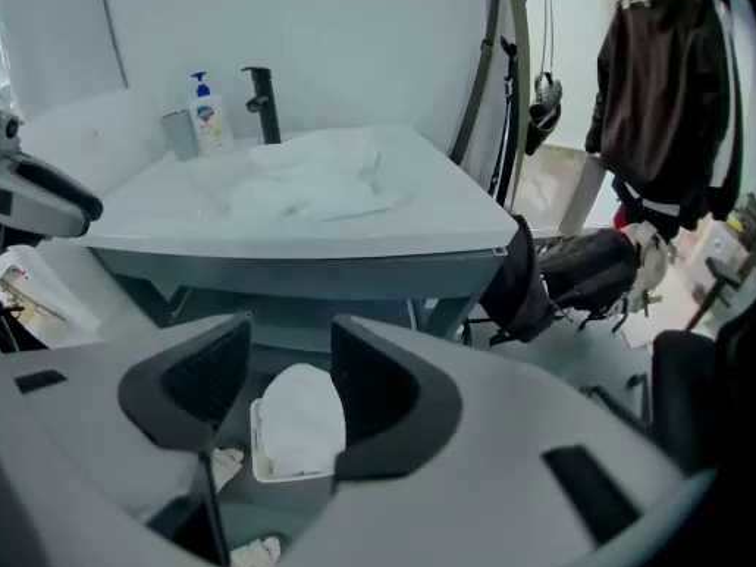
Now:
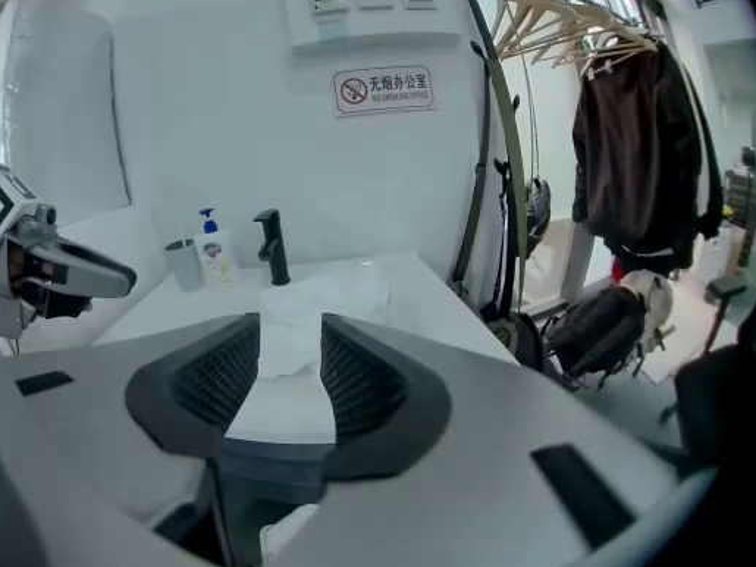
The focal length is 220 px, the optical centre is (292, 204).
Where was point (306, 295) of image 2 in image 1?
[296, 151]
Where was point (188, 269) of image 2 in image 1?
[184, 137]
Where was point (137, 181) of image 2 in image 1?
[132, 66]
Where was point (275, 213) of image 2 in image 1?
[266, 71]
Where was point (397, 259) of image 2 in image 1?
[391, 130]
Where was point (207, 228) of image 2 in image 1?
[200, 92]
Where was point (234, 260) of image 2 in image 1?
[227, 127]
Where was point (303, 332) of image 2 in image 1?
[293, 184]
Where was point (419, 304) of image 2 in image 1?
[406, 160]
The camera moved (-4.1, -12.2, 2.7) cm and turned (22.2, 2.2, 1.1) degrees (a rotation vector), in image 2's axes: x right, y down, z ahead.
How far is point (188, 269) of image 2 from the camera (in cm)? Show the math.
In image 1: (184, 137)
Lens distortion: too large to triangulate
Estimated depth ≈ 50.0 cm
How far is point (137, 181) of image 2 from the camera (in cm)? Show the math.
In image 1: (132, 66)
Lens distortion: too large to triangulate
Estimated depth ≈ 62.1 cm
